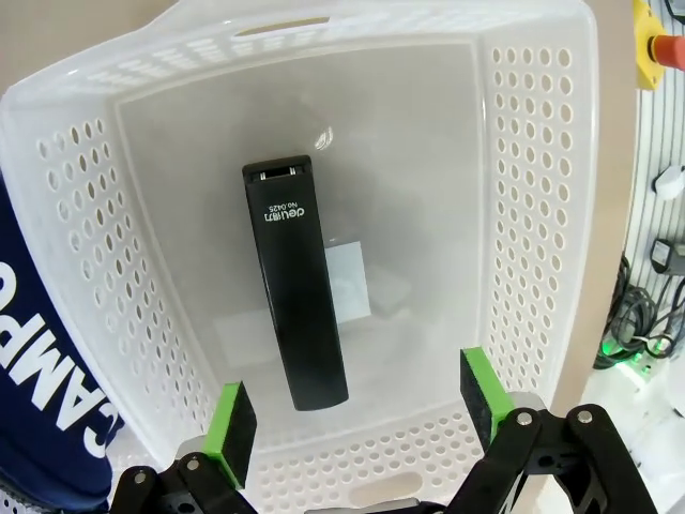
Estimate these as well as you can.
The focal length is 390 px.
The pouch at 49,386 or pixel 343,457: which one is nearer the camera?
pouch at 49,386

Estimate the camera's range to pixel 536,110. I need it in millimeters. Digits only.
151

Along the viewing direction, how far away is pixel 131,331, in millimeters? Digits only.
165

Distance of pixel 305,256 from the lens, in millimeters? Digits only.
184

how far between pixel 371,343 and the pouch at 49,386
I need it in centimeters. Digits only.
20.2

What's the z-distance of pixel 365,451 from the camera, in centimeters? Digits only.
26.7

